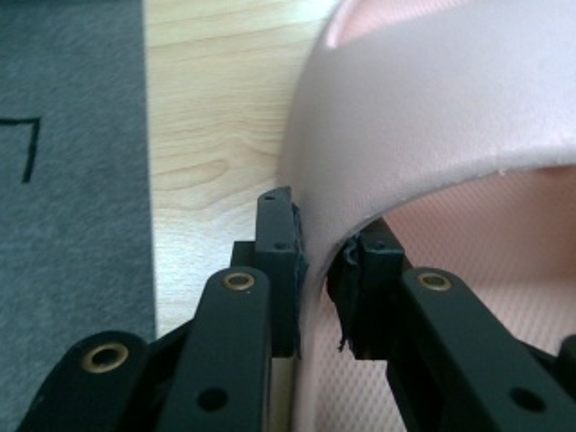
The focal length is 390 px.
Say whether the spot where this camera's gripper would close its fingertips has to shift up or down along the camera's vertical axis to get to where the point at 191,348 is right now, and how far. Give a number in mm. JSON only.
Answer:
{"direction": "down", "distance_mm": 18}

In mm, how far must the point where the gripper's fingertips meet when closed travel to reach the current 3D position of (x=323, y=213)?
22

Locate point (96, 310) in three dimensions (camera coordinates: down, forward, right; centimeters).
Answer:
(17.4, 70.1, -35.3)

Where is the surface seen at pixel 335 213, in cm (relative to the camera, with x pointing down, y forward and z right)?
(-0.1, 8.7, 1.0)

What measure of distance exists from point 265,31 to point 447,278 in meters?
0.14

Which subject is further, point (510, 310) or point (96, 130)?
point (96, 130)

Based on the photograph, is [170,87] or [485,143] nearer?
[485,143]

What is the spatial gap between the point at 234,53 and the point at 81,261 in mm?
687

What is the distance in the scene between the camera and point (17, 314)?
27.27 inches

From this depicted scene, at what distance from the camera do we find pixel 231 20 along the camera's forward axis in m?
0.18

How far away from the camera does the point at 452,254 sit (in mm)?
149

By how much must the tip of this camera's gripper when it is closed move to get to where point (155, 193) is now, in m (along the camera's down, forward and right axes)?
(-0.011, 0.035, -0.056)

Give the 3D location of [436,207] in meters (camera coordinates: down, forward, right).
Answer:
(-0.003, 0.156, 0.058)

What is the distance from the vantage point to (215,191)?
5.86 inches

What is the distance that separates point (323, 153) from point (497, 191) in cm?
10.0

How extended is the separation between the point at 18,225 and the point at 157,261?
773 mm

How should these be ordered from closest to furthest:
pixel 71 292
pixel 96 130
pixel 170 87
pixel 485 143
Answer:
1. pixel 485 143
2. pixel 170 87
3. pixel 71 292
4. pixel 96 130

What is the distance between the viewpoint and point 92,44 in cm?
88.1

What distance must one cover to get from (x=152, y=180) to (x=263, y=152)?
4.5 centimetres

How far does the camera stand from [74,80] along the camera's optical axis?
0.85 meters

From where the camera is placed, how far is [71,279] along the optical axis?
2.349ft

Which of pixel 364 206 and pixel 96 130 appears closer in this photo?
pixel 364 206

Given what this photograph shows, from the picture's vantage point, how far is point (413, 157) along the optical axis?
0.259ft

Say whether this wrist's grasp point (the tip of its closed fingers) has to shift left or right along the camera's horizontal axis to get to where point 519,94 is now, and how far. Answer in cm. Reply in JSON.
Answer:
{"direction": "right", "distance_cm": 3.8}

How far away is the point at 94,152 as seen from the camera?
0.80m

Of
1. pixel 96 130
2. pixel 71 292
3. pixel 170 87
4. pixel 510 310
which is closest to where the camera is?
pixel 510 310

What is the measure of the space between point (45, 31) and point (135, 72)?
0.25m
